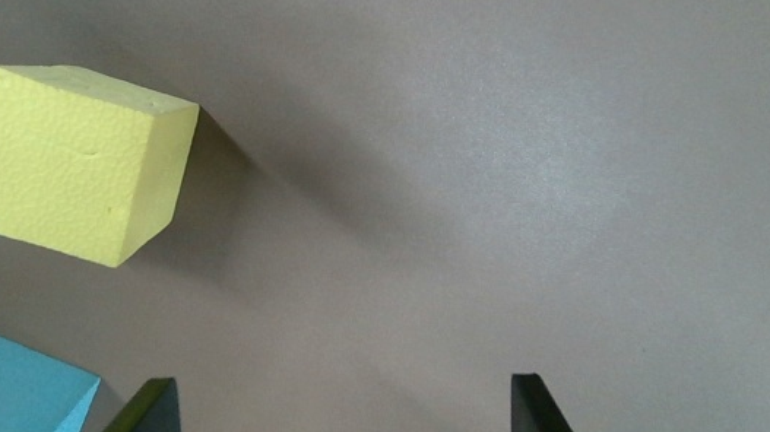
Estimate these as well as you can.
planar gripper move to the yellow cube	left: 98 mm and up: 64 mm
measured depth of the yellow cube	203 mm
